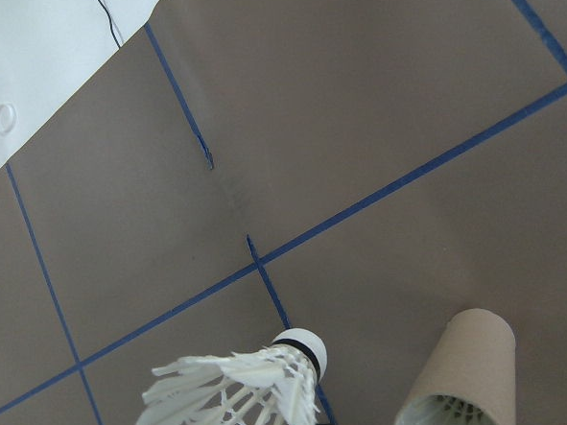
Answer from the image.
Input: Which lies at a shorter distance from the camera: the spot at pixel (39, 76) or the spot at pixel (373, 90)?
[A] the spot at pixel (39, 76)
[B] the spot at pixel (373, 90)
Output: [B] the spot at pixel (373, 90)
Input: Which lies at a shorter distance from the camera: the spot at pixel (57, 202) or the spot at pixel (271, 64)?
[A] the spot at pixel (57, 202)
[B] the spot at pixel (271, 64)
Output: [B] the spot at pixel (271, 64)
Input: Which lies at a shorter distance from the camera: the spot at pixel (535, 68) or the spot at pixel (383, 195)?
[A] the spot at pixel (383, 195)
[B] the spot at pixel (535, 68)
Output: [B] the spot at pixel (535, 68)
